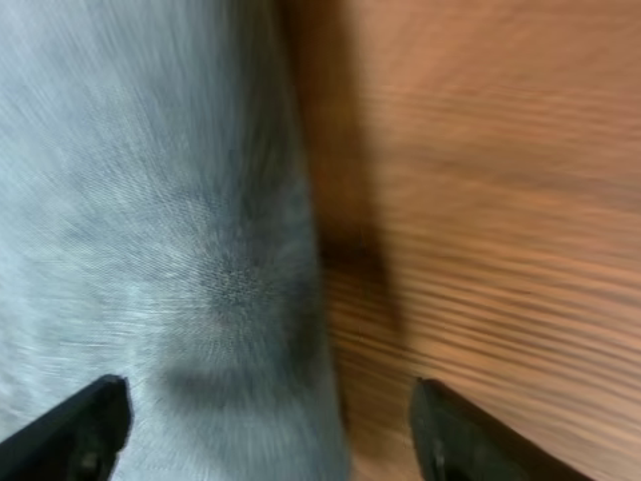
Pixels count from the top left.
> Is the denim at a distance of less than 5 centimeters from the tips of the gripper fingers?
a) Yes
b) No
b
